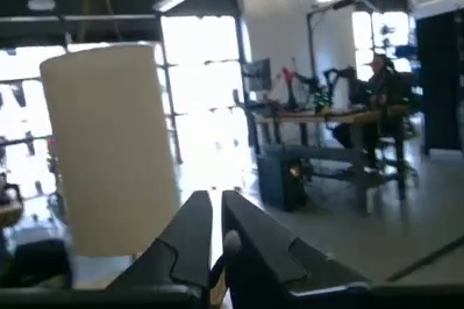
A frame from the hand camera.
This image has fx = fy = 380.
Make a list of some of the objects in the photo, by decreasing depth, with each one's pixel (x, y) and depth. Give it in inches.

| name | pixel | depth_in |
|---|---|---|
| black curtain | [436, 35] | 171.7 |
| computer monitor | [256, 76] | 165.4 |
| black computer tower | [280, 185] | 136.3 |
| white cylindrical lampshade | [107, 115] | 17.2 |

